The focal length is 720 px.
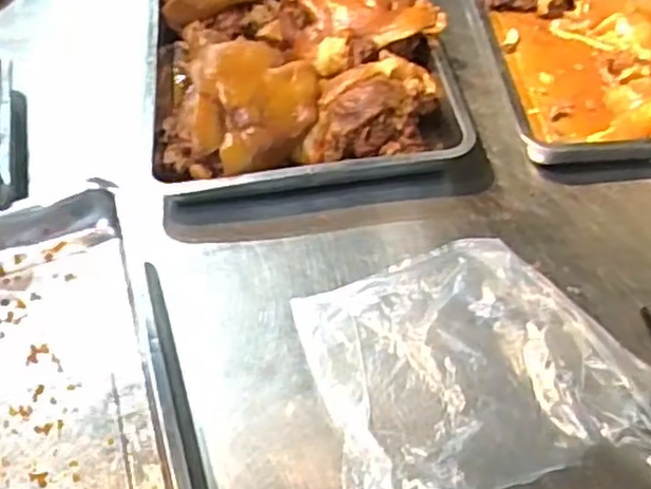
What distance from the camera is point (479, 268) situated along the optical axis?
777 mm

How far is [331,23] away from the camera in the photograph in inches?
38.03

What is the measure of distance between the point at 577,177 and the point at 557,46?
0.283 metres

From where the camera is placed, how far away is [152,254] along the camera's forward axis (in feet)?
2.612

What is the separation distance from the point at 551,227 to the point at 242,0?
1.851 ft

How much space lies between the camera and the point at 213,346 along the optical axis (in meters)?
0.738

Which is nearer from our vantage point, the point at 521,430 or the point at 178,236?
the point at 521,430

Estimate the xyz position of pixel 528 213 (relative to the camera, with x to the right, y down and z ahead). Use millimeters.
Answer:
(245, -36, 875)

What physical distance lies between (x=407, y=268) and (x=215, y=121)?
27.8cm

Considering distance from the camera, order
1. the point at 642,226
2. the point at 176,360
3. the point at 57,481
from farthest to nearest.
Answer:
the point at 642,226 → the point at 176,360 → the point at 57,481

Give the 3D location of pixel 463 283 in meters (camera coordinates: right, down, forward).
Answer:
(0.145, 0.042, 0.755)

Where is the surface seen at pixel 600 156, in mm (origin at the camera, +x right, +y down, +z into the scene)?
(332, -104, 878)

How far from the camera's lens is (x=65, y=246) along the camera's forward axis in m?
0.828

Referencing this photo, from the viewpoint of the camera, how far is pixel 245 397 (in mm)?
704

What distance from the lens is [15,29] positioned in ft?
3.947

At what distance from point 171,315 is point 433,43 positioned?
0.531 m

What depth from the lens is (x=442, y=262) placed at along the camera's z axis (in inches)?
30.59

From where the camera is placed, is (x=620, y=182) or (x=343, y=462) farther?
(x=620, y=182)

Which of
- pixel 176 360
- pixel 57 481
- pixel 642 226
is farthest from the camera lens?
pixel 642 226

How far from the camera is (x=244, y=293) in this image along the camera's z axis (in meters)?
0.780

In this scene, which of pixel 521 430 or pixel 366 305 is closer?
pixel 521 430

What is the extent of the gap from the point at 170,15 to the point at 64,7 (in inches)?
10.23

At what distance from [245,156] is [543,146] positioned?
36.7cm
